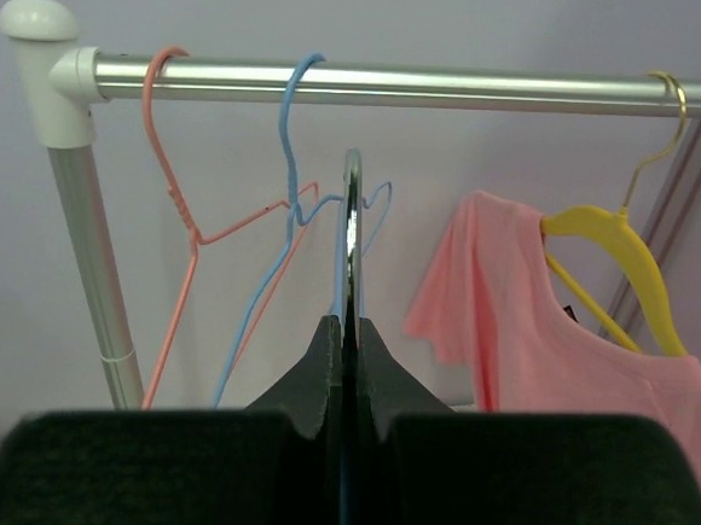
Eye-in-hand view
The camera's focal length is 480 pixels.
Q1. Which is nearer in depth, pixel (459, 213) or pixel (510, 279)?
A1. pixel (510, 279)

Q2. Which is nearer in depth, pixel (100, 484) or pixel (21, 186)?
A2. pixel (100, 484)

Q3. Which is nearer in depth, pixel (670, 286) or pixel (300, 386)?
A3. pixel (300, 386)

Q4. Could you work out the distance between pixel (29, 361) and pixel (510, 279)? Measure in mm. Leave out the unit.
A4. 568

